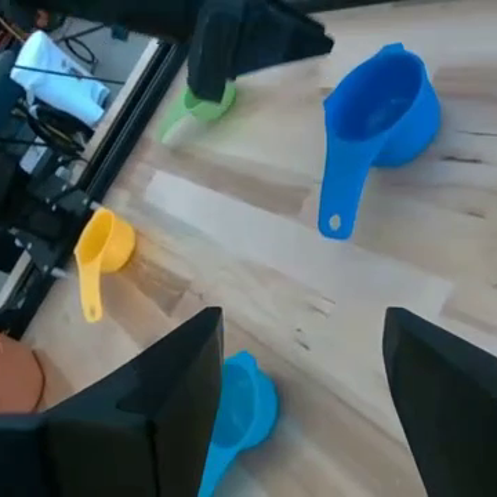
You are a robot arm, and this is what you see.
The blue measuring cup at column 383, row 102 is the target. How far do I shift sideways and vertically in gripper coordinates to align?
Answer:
7.9 cm right, 4.3 cm up
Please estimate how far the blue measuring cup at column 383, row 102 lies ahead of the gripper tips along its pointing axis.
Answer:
26.1 cm
